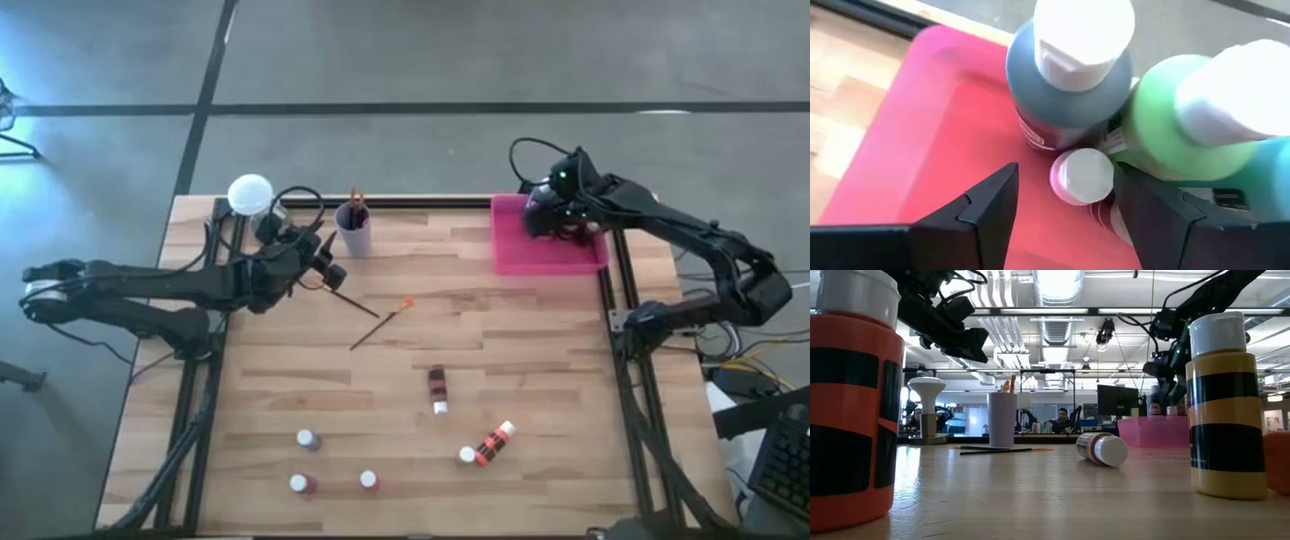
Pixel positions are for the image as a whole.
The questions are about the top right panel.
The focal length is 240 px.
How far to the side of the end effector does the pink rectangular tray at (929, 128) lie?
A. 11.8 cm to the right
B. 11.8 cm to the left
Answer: B
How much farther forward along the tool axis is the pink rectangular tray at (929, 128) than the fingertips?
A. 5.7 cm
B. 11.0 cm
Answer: B
